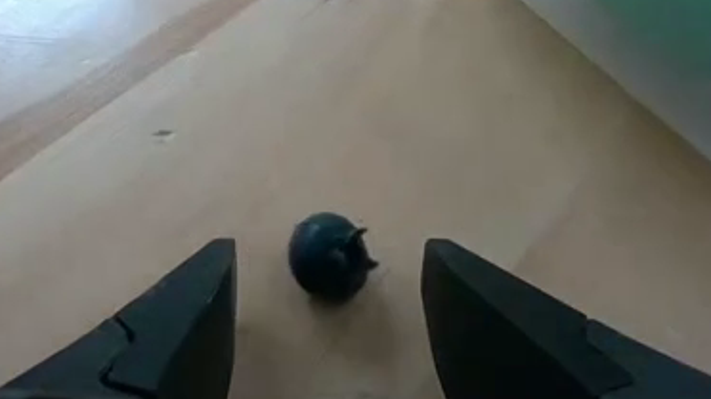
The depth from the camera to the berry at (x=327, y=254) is eleven centimetres.
